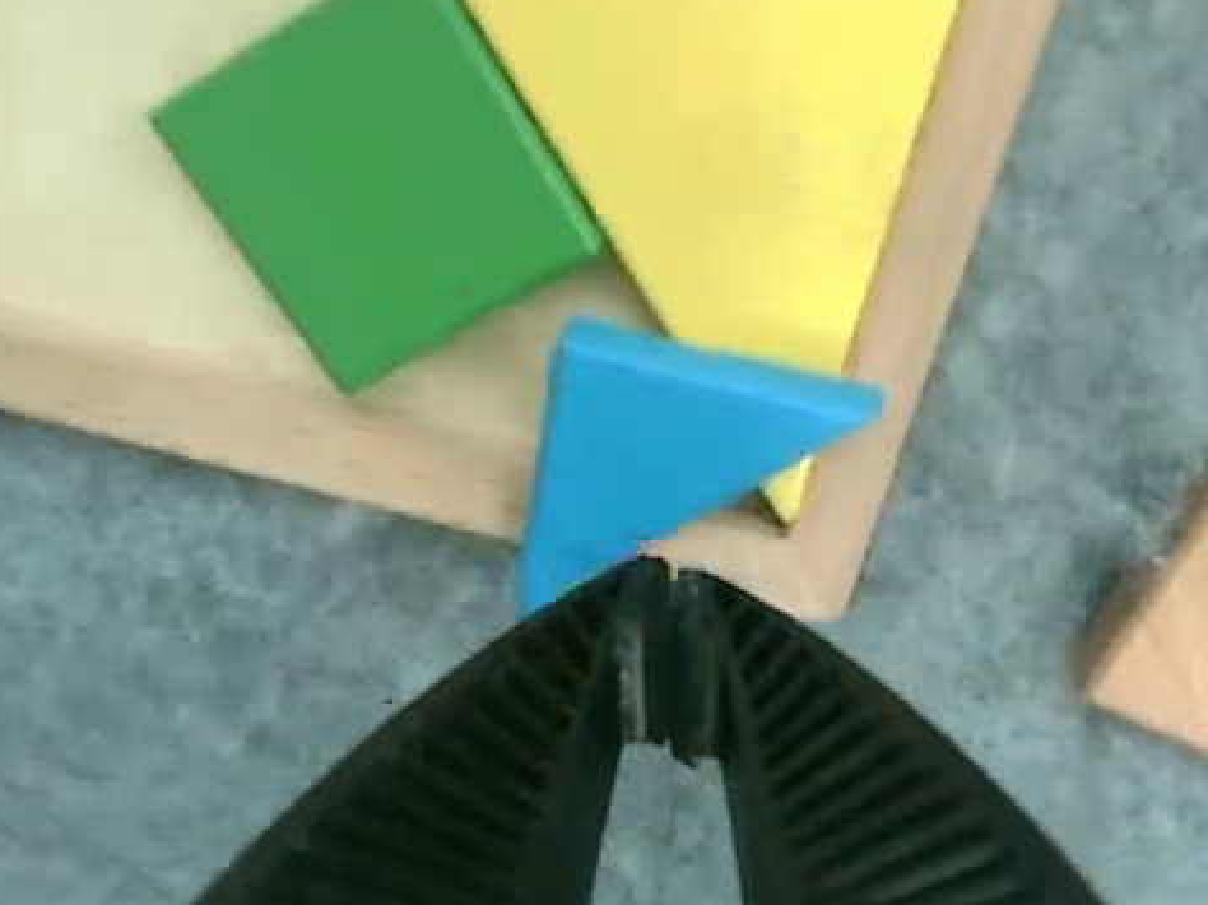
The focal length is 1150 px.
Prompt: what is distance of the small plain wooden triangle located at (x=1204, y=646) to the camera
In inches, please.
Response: The small plain wooden triangle located at (x=1204, y=646) sits about 5.4 in away.

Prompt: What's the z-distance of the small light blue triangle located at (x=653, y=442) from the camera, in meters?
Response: 0.124 m or so.

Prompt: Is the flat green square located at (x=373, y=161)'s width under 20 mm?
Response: nope

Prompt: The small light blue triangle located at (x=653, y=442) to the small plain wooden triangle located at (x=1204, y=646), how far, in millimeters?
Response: About 70 mm, straight-line.

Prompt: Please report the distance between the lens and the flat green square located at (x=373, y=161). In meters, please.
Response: 0.119 m, roughly.

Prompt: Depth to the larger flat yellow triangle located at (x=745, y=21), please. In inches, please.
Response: The depth is 4.5 in.

